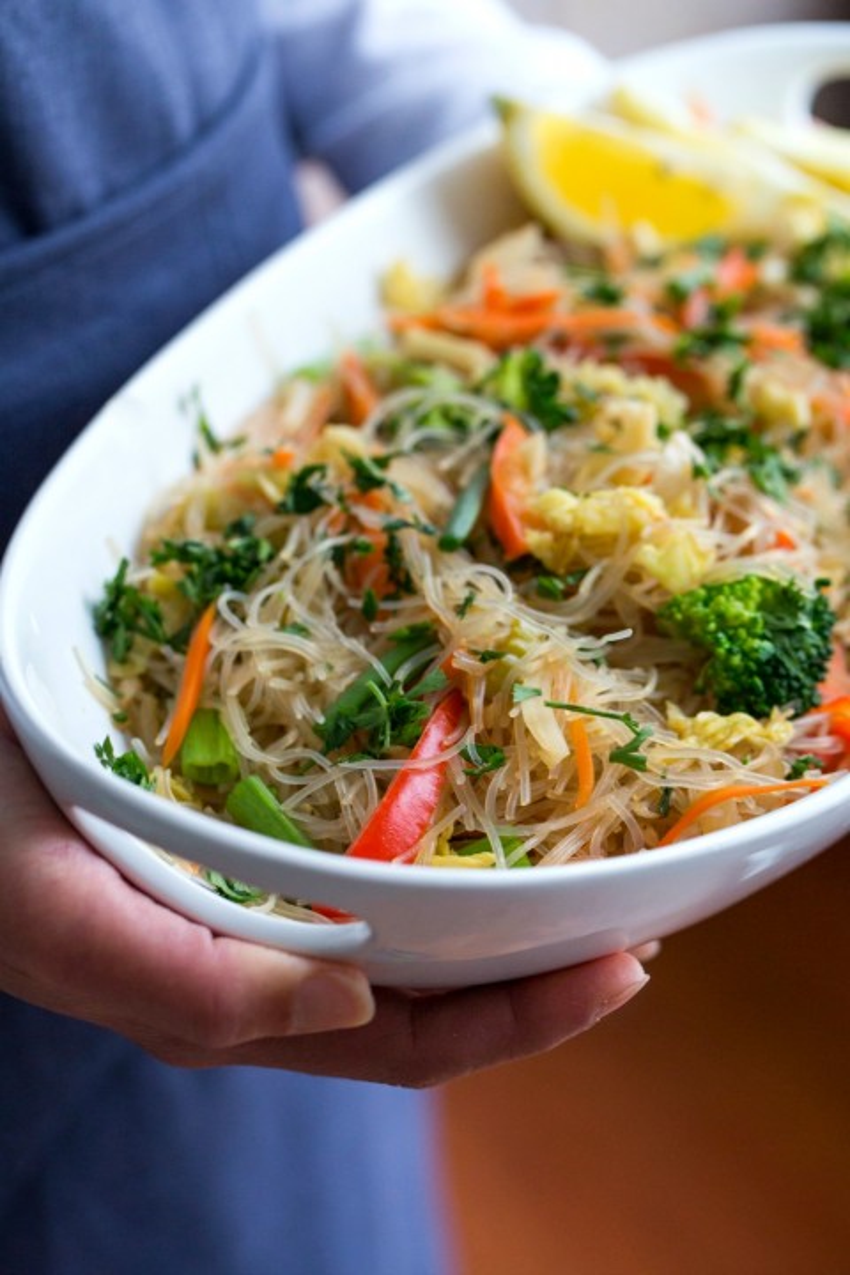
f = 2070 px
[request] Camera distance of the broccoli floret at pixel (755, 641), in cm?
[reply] around 36.3 cm
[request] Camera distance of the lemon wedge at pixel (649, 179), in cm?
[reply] around 49.2 cm
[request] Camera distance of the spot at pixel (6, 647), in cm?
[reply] around 35.0 cm
